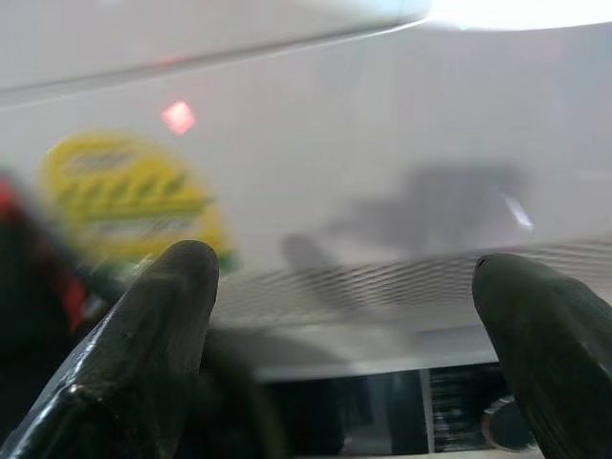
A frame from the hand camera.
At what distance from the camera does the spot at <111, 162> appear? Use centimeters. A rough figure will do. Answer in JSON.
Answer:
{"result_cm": 15}
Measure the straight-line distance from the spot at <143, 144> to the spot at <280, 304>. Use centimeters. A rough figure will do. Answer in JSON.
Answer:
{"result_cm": 11}
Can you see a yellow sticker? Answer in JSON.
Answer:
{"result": true}
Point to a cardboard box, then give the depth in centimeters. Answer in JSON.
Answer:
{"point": null, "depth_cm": null}
